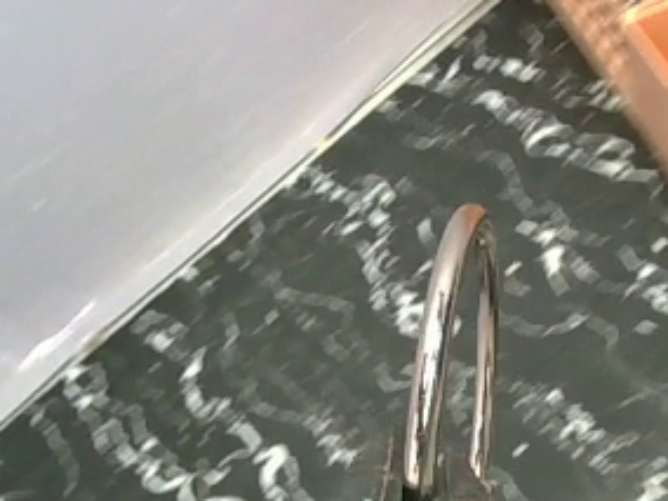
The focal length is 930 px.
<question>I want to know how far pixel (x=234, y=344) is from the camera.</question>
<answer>61.7 cm from the camera.</answer>
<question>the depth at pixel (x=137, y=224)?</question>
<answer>Estimated at 67.6 cm.</answer>
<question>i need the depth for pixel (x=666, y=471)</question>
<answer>Roughly 45.5 cm from the viewpoint.</answer>
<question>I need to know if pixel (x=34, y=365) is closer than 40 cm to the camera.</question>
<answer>no</answer>
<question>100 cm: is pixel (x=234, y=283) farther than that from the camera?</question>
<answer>no</answer>
